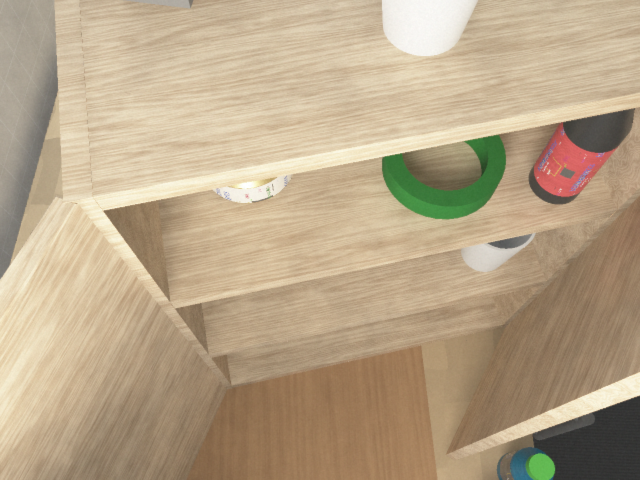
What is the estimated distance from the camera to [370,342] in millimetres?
834

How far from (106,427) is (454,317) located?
0.535 meters

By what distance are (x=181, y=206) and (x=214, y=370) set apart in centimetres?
27.0

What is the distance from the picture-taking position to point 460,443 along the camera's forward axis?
0.716m

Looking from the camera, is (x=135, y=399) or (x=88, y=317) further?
(x=135, y=399)

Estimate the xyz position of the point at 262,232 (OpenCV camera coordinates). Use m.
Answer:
(-0.050, -0.007, 0.509)

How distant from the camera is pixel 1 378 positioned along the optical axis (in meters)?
0.305

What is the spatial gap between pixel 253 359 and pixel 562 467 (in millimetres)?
1219

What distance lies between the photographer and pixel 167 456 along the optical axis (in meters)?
0.649

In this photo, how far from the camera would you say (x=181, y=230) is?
0.510 m

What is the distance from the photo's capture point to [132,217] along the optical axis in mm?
405

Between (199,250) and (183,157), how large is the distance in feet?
0.602

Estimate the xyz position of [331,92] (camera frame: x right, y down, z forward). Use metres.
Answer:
(0.007, -0.088, 0.348)

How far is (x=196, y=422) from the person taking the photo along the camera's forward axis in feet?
2.360

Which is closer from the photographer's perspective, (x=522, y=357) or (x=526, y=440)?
(x=522, y=357)

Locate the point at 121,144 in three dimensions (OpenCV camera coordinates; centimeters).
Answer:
(-11.3, -5.5, 33.3)

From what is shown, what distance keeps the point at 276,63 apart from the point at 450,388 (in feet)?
1.980

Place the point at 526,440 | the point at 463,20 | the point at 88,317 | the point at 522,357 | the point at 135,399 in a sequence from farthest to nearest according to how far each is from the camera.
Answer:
the point at 526,440
the point at 522,357
the point at 135,399
the point at 88,317
the point at 463,20

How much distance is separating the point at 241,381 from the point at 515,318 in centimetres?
39.0

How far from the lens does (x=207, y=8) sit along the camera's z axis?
1.235 ft

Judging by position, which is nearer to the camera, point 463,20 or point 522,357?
point 463,20

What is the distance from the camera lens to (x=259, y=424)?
0.803 m

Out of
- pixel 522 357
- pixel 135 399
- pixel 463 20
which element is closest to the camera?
pixel 463 20
